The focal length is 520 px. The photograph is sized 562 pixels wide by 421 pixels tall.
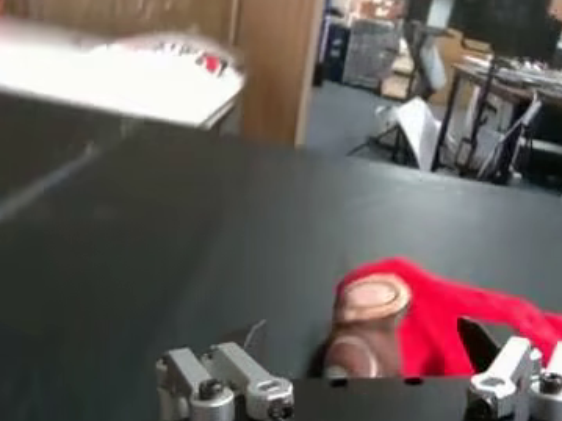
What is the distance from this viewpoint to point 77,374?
0.799 feet

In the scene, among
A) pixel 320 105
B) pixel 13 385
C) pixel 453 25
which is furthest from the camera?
pixel 320 105

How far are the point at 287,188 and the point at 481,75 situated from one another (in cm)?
249.8

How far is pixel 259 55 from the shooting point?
124.1 cm

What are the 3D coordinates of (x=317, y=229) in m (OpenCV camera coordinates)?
(0.031, 0.015, 0.423)

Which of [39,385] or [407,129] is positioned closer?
[39,385]

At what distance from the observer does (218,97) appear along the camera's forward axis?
0.891 metres

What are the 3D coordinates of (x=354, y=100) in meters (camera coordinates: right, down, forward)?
(0.813, -1.188, 5.528)

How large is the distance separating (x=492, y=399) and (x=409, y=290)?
0.356ft

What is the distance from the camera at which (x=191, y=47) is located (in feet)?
3.357

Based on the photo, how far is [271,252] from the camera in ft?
1.232

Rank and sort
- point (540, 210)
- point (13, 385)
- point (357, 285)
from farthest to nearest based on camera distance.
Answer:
point (540, 210) → point (357, 285) → point (13, 385)

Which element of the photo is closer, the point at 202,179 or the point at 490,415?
the point at 490,415

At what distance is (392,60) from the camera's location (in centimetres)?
596.9

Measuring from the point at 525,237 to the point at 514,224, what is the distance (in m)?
0.025

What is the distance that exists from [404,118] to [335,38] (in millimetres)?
3758

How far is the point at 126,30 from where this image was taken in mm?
1365

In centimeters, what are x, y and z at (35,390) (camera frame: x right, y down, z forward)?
(-10.3, 7.6, 23.2)

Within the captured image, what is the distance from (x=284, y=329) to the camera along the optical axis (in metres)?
0.296

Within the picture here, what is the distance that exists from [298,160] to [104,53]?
0.523 m

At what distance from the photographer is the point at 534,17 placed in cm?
197.2

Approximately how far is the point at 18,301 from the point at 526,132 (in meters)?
4.243

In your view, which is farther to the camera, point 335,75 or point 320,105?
point 335,75
